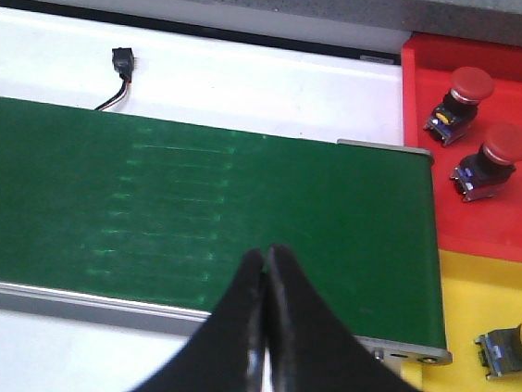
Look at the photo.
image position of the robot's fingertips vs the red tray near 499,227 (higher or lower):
Lower
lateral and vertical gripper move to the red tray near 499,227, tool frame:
Right by 20 cm, down by 13 cm
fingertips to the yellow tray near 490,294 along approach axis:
22 cm
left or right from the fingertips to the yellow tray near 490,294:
Right
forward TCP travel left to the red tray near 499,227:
26 cm
